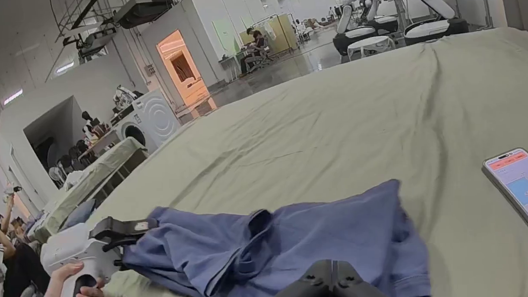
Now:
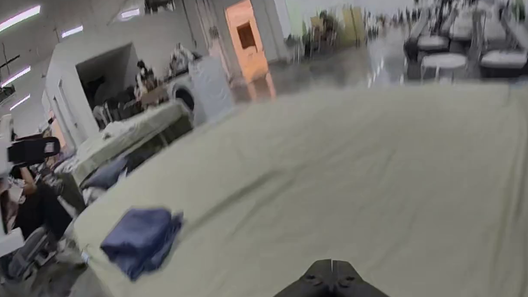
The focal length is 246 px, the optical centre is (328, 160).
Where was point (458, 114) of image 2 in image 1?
[376, 74]
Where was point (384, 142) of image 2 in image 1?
[313, 108]
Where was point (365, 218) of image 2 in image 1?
[301, 157]
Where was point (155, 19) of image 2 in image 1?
[90, 68]
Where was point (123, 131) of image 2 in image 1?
[83, 177]
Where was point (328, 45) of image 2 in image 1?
[263, 58]
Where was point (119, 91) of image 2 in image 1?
[70, 147]
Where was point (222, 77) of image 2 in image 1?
[166, 108]
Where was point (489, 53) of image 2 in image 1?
[413, 27]
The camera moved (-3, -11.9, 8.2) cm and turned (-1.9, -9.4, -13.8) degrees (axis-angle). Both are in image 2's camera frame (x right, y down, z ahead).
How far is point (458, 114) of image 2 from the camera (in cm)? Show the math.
Same point in image 1: (376, 74)
Lens distortion: too large to triangulate
Depth by eye ≈ 65.7 cm
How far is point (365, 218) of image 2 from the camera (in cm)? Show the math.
Same point in image 1: (301, 157)
Lens distortion: small
Without the rotation = (301, 157) rotated by (1.9, 9.4, 13.8) degrees = (344, 147)
Disparity in y = 147 − 218 = -71 px
Pixels from centre = 147 − 160 = -13 px
Depth = (focal length × move down − pixels from centre × move ahead) / disparity = (246 × (-11.9) − (-13) × 8.2) / (-71) = (-2927.4 − (-106.6)) / (-71) = -2820.8 / (-71) = 39.7 cm
